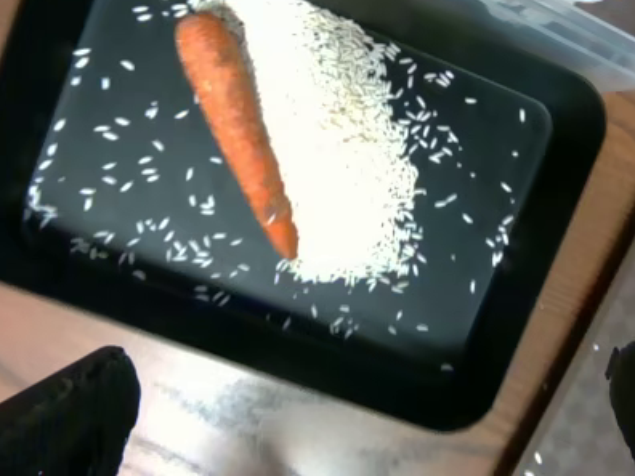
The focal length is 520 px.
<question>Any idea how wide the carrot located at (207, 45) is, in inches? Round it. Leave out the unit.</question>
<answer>1</answer>
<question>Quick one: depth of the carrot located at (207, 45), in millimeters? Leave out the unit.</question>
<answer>244</answer>
